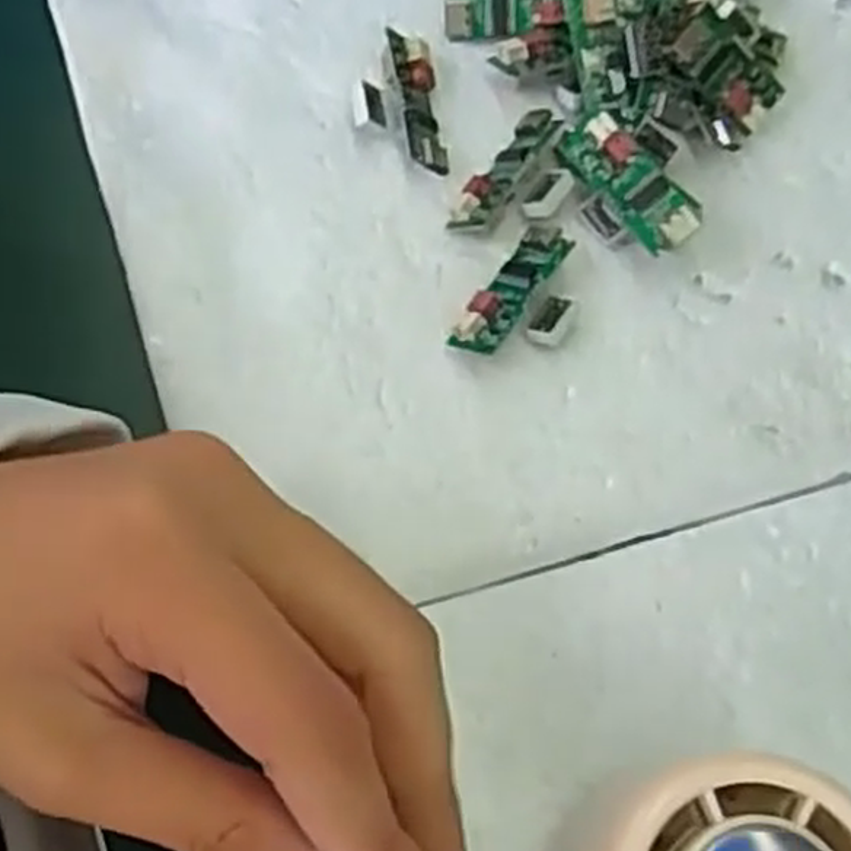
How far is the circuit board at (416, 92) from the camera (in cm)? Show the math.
Edges: (405, 34), (424, 169)
True span: about 3.5 cm
Span in the image = sqrt((424 - 405)^2 + (169 - 34)^2) = 136 px
Focal length: about 1120 px
Distance = focal length * true span / span in the image = 1120 * 3.5 / 136 = 28.8 cm
